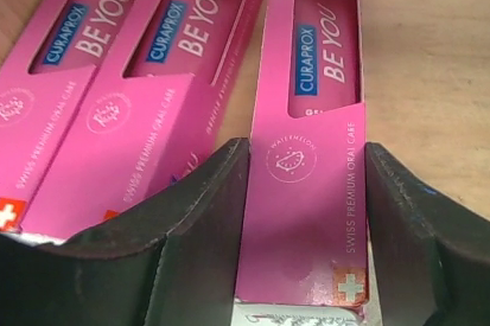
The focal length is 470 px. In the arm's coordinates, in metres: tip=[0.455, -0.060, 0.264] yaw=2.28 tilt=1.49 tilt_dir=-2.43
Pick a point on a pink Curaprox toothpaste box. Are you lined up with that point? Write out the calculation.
Pink Curaprox toothpaste box: pixel (304, 222)
Spot straight below the gripper: (305, 151)
Error right in the image ≈ 0.000 m
Error up in the image ≈ -0.025 m
Image right, in the arm's axes = (cos(yaw), sin(yaw)) = (cos(2.28), sin(2.28)) = (-0.651, 0.759)
Image up, in the arm's axes = (-sin(yaw), cos(yaw)) = (-0.759, -0.651)
Move = error right × image right + error up × image up = 0.000 × (-0.651, 0.759) + (-0.025) × (-0.759, -0.651) = (0.019, 0.016) m
Goal = tip + move = (0.455, -0.060) + (0.019, 0.016) = (0.474, -0.044) m
Length of the move = √(0.019² + 0.016²) = 0.025 m
Lined up (within 0.02 m)? 0.025 ≥ 0.02, so no
